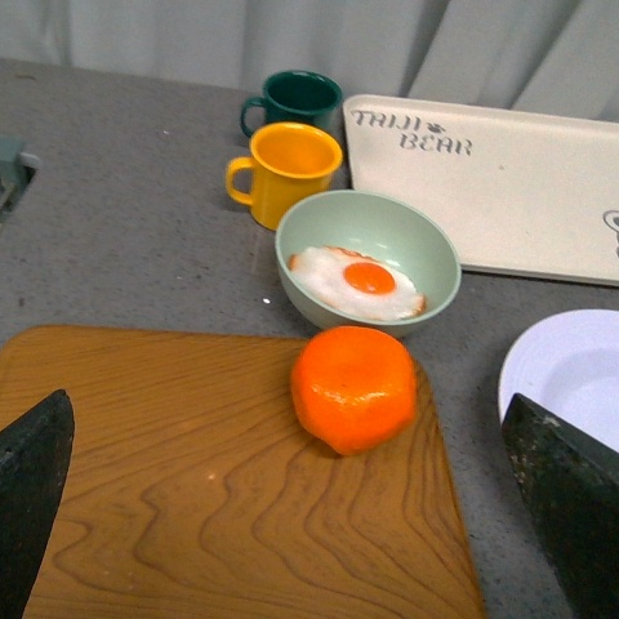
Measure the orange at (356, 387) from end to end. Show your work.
True size ≈ 7.2 cm
Opposite edges: (293, 401), (414, 376)
Apparent size = √((414 − 293)² + (401 − 376)²) = 124 px
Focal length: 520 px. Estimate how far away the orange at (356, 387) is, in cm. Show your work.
Depth = focal length × true size ÷ apparent size = 520 × 7.2 ÷ 124 = 30.2 cm
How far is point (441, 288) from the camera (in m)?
0.38
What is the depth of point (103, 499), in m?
0.29
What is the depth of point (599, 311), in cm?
38.6
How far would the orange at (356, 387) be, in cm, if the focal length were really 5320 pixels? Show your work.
Depth = focal length × true size ÷ apparent size = 5320 × 7.2 ÷ 124 = 308.9 cm
